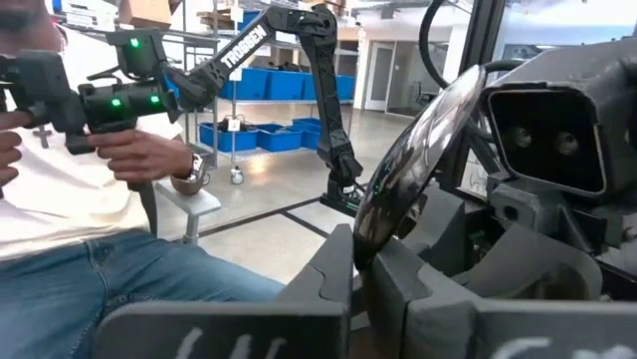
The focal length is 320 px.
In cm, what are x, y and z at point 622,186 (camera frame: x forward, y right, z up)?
(11.3, 10.7, -0.2)

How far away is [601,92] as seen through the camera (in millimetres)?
100

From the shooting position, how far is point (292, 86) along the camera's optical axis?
9.903 feet

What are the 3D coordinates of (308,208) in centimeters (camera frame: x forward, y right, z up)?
(257.2, -9.1, -21.8)

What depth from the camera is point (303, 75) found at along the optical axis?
10.042 feet

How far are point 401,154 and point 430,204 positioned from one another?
78mm

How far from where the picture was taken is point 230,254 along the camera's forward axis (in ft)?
6.104

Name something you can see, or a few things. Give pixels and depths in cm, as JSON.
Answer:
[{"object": "dark-bowled spoon", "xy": [403, 169], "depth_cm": 7.8}]

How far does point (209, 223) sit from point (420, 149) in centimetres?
226.5

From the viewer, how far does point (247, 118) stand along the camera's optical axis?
3254 millimetres

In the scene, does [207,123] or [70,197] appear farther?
[207,123]

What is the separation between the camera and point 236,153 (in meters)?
2.897

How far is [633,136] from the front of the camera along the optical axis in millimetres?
105

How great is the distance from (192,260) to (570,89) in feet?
2.635

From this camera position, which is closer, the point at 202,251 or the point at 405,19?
the point at 202,251

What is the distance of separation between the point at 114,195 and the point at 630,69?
85.0 centimetres

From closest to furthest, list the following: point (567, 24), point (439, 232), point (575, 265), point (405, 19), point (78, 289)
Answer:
1. point (575, 265)
2. point (439, 232)
3. point (78, 289)
4. point (567, 24)
5. point (405, 19)

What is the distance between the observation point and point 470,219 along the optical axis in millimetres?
153
